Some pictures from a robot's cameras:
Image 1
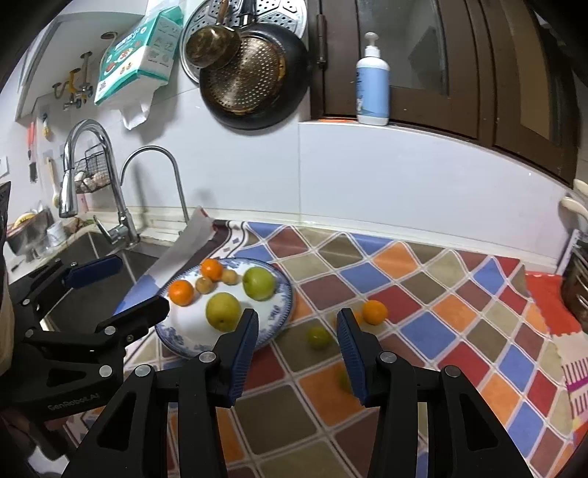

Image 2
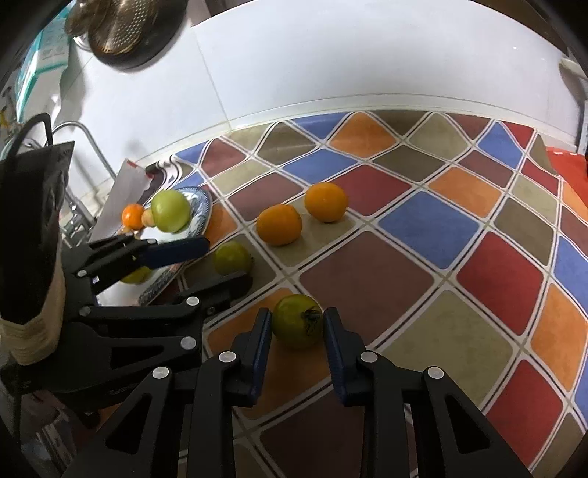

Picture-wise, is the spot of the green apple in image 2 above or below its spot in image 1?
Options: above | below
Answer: above
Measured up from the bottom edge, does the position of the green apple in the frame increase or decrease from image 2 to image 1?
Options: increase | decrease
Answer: decrease
